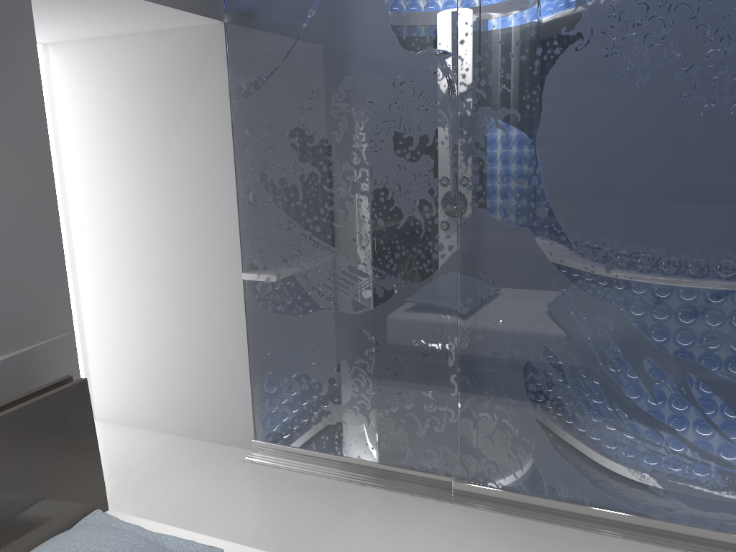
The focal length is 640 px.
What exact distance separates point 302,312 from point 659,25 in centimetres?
176

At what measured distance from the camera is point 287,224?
2785mm

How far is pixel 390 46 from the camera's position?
244 cm

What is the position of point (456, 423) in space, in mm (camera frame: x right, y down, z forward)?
(367, 615, 2655)

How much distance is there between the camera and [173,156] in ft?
9.79

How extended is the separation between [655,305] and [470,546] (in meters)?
1.11

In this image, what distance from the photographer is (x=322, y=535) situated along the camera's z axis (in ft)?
8.08

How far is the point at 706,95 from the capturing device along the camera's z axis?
80.1 inches

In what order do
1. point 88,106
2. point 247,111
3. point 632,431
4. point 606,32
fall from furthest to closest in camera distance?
point 88,106
point 247,111
point 632,431
point 606,32

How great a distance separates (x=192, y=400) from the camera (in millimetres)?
3248

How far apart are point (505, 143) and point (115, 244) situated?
6.68 feet

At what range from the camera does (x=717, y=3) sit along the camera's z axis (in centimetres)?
197

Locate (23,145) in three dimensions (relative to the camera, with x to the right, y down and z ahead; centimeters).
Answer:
(-102, -39, 190)

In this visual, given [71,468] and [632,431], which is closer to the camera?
[71,468]

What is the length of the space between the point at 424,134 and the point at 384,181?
25 centimetres

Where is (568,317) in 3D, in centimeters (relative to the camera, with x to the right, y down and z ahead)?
(74, 15, 235)

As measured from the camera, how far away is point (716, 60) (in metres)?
2.01

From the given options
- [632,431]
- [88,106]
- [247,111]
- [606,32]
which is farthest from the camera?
[88,106]

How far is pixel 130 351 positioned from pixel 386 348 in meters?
1.48

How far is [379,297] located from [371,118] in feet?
2.40

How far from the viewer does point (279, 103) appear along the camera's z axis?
268 cm

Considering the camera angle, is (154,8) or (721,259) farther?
(154,8)

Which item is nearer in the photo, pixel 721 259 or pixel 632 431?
pixel 721 259
